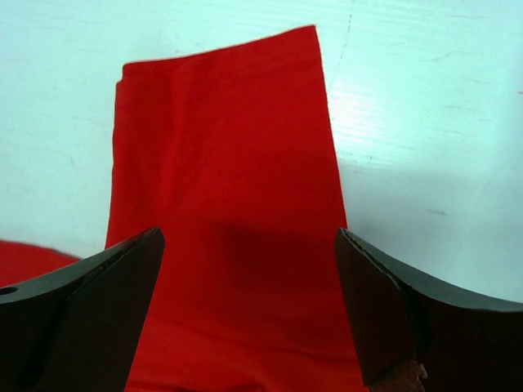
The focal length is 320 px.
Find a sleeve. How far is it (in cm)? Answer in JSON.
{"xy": [230, 122], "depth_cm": 19.4}
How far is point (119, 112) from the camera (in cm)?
20.5
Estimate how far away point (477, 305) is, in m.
0.064
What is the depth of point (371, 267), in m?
0.102
